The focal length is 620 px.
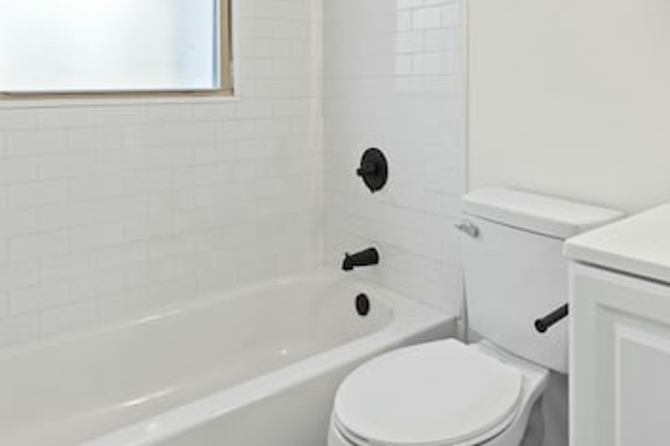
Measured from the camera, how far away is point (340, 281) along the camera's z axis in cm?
255

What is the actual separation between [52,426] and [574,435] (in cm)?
165

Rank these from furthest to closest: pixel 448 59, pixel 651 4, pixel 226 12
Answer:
pixel 226 12 > pixel 448 59 > pixel 651 4

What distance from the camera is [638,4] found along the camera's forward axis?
1402mm

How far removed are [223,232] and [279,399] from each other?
3.09 ft

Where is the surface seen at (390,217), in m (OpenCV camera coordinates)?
(0.22, -0.02, 2.33)

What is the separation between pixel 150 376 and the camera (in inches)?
90.4

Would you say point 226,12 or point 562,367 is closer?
point 562,367

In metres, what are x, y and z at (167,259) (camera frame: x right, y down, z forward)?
(-0.59, 0.12, 2.36)

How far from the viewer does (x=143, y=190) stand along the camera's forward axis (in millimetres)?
2275

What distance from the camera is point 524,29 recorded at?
1697mm

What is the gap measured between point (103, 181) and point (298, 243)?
81 centimetres

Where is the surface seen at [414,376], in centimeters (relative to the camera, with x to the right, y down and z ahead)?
(20, 37, 151)

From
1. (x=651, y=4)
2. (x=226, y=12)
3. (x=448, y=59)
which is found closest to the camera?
(x=651, y=4)

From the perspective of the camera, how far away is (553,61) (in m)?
1.63

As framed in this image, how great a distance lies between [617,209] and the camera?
4.97ft

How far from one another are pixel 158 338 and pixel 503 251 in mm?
1318

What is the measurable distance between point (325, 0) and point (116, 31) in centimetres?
82

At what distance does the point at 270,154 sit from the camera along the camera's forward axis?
2.54 metres

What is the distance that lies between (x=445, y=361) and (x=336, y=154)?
1.23 meters

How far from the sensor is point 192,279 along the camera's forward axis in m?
2.43

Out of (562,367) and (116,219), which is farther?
(116,219)

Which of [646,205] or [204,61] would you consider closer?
[646,205]
